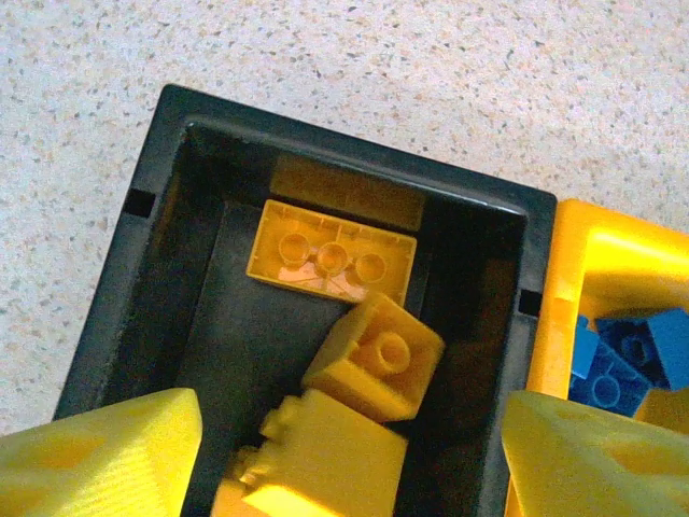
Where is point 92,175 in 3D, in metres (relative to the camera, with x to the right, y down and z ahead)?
(-0.111, -0.037, 0.183)

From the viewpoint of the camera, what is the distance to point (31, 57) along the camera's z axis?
7.30 inches

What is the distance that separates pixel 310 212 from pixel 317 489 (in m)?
0.098

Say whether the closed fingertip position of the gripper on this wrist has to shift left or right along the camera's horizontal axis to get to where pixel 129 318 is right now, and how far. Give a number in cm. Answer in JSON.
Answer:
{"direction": "left", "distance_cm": 5.7}

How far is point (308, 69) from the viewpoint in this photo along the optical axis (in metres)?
0.203

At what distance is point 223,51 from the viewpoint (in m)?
0.198

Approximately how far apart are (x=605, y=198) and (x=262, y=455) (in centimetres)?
20.6

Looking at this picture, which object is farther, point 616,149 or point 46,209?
point 616,149

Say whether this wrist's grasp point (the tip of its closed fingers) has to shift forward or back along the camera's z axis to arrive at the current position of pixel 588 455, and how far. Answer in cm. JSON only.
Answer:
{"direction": "back", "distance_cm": 3.0}

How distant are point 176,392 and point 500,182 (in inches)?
4.05

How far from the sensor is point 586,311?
203 mm

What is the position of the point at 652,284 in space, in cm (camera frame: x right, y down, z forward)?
(11.7, 1.0, 15.7)

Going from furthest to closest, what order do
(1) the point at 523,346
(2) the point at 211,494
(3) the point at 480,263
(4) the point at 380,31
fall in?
(4) the point at 380,31 → (2) the point at 211,494 → (3) the point at 480,263 → (1) the point at 523,346

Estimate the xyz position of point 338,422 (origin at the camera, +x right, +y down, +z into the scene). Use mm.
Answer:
(-2, 56, 143)

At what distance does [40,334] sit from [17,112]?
0.097 meters

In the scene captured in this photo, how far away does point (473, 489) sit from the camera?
0.116m

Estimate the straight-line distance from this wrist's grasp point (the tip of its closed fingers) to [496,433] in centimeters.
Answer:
4.8

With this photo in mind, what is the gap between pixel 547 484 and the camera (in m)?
0.074

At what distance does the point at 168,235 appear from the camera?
4.74 inches

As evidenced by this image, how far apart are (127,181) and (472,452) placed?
0.569ft

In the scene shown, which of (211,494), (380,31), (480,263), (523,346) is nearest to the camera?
(523,346)

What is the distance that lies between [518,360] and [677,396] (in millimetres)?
130

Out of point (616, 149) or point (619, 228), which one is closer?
point (619, 228)

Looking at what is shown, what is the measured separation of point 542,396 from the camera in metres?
0.085

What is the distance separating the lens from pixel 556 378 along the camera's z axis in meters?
0.118

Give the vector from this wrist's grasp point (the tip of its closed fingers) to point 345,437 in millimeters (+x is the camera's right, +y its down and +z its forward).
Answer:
(-1, 27, 49)

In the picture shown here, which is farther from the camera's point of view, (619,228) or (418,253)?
(418,253)
